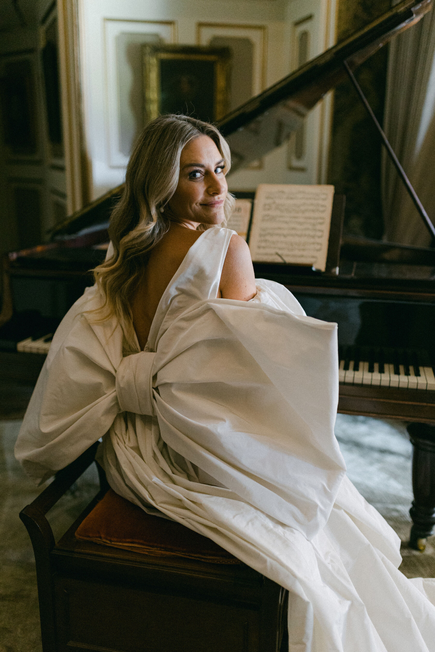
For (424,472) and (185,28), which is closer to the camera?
(424,472)

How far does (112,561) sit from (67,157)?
3.81 m

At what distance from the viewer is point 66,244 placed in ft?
8.36

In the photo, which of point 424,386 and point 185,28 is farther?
point 185,28

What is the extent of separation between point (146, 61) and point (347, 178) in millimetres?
1956

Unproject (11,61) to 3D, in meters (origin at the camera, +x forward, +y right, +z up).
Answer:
(4.70, -1.86, 2.38)

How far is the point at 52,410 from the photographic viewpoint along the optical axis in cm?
141

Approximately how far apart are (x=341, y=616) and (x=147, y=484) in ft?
1.74

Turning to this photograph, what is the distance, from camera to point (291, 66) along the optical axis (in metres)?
4.37

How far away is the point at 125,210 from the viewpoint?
1450 millimetres

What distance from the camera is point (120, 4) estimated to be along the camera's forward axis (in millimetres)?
4324

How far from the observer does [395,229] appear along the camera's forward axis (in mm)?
3773

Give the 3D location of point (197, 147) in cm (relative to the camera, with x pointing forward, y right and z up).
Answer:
(142, -6, 49)

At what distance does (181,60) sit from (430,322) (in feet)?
11.7

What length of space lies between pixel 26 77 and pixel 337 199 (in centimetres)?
379

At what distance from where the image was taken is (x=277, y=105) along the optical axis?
214 centimetres

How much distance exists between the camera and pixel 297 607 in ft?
3.57

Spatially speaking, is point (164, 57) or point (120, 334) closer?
point (120, 334)

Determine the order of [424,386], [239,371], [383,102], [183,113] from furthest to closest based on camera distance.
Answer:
[183,113], [383,102], [424,386], [239,371]

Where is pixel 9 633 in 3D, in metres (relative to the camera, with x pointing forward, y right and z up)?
(1.67, -0.67, -0.98)

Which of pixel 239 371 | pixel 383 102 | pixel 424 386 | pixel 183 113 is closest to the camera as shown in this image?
pixel 239 371

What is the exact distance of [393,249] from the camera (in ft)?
7.60

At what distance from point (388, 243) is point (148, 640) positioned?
1.84 meters
